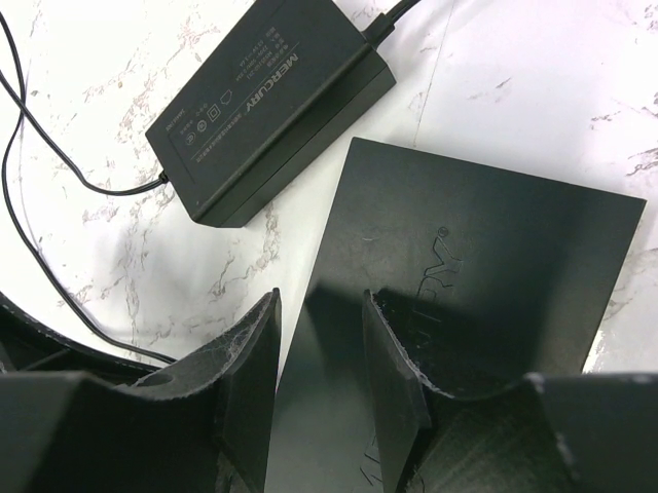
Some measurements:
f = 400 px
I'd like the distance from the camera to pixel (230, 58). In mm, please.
173 millimetres
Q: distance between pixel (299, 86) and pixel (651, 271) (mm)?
143 millimetres
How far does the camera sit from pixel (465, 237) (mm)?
139 millimetres
